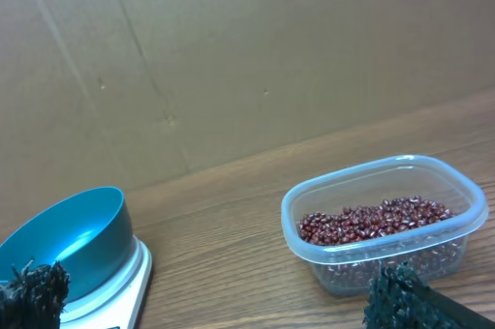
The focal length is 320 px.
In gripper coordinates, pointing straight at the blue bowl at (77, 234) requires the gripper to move down.
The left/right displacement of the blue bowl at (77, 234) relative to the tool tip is 0.212 m left.
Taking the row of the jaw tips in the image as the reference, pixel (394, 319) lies below it.
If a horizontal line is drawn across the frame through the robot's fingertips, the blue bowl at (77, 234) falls above it.
